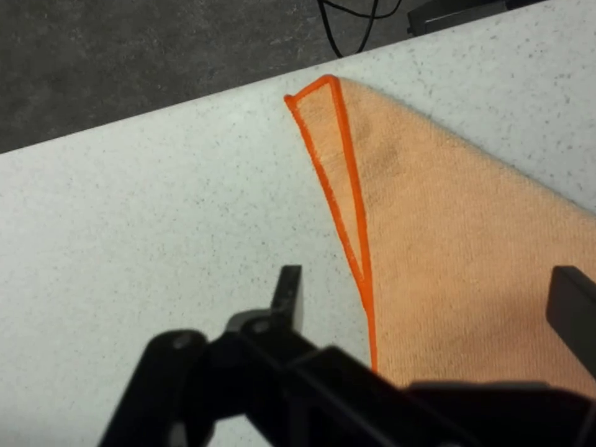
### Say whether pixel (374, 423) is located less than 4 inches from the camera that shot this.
yep

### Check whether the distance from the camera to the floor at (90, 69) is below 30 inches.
nope

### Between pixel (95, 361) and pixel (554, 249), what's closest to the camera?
That would be pixel (554, 249).

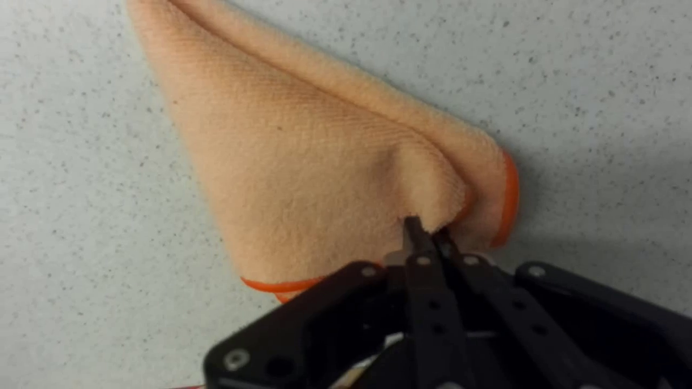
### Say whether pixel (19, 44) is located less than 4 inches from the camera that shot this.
nope

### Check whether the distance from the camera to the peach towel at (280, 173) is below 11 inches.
yep

